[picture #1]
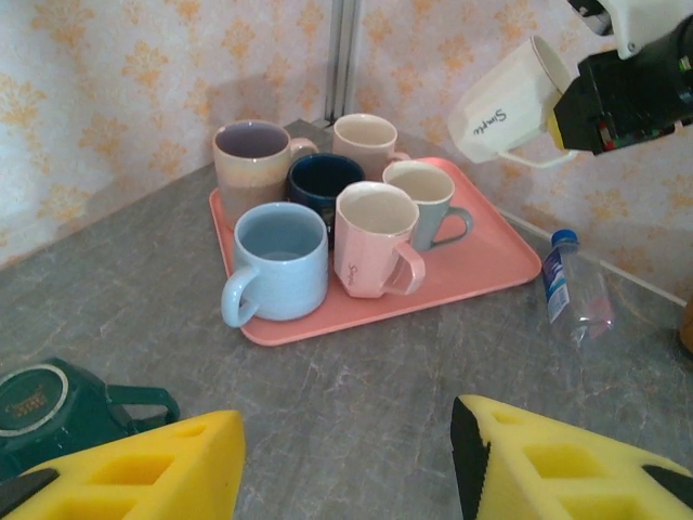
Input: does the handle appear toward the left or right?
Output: left
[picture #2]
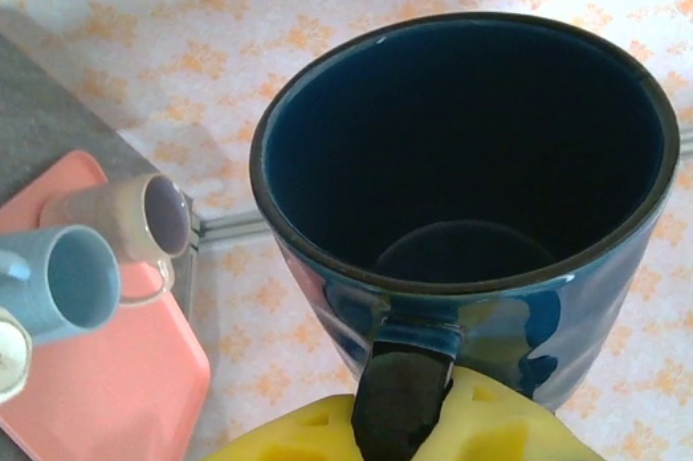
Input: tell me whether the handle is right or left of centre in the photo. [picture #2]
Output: left
